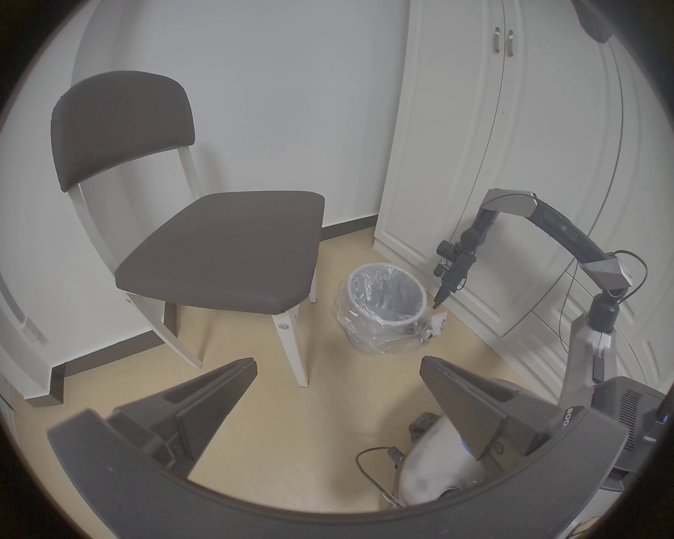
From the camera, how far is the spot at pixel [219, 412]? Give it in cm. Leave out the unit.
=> 5.5
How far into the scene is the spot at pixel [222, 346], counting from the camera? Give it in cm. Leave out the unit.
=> 54.5
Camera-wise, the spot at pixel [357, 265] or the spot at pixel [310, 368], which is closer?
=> spot at pixel [310, 368]
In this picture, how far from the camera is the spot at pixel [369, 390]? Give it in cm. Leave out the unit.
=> 48.9
